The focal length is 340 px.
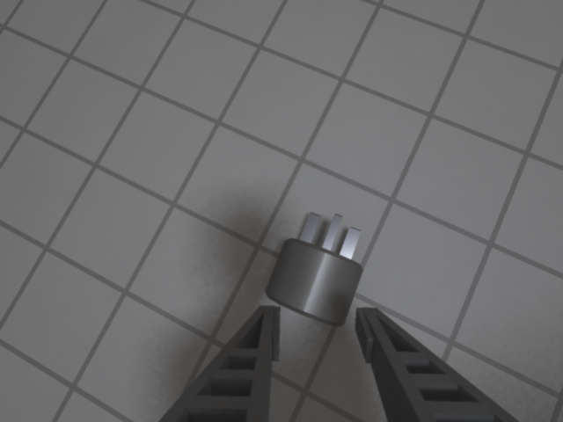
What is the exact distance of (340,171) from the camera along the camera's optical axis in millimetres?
198

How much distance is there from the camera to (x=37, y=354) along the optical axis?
0.626 feet

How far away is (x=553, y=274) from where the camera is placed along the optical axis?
0.179m

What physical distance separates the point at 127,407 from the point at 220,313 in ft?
0.226

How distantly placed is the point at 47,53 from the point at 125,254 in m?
0.149

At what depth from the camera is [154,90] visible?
21.6 cm

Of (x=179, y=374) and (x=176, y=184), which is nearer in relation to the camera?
(x=179, y=374)

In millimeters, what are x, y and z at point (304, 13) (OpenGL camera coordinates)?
(15, 127, -219)

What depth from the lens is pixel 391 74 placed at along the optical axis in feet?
0.678

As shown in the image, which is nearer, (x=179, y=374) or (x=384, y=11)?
(x=179, y=374)

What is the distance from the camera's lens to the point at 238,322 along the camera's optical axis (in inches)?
7.33

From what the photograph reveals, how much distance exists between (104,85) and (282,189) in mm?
136

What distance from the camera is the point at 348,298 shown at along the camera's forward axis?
0.152 metres

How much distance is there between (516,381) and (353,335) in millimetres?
83

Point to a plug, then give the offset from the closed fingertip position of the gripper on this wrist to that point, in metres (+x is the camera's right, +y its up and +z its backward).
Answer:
[317,274], offset (0.004, 0.007, -0.036)

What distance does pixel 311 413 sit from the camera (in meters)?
0.175

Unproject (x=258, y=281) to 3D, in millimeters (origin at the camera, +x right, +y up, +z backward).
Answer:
(-13, -39, -189)
